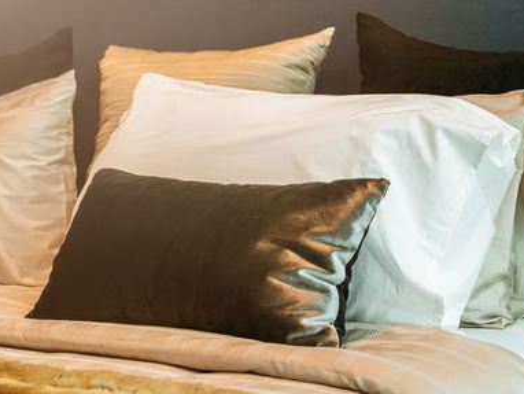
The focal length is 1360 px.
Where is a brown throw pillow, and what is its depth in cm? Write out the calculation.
Location: (211, 257)
Edge pixels: (55, 262), (357, 249)
Size in pixels = sqrt((357 - 55)^2 + (262 - 249)^2) = 302 px
Real size: about 46.5 cm
Distance from the camera = focal length * real size / size in pixels = 1360 * 46.5 / 302 = 209.4 cm
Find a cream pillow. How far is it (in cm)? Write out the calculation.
Location: (347, 144)
Edge pixels: (133, 103), (491, 223)
Size in pixels = sqrt((491 - 133)^2 + (223 - 103)^2) = 378 px
Real size: about 63.2 cm
Distance from the camera = focal length * real size / size in pixels = 1360 * 63.2 / 378 = 227.4 cm
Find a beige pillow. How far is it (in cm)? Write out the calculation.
Location: (207, 69)
Edge pixels: (100, 88), (325, 52)
Size in pixels = sqrt((325 - 100)^2 + (88 - 52)^2) = 228 px
Real size: about 48.1 cm
Distance from the camera = focal length * real size / size in pixels = 1360 * 48.1 / 228 = 286.9 cm
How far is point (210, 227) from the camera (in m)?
2.110
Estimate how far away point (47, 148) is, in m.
2.877
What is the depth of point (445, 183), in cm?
225.1
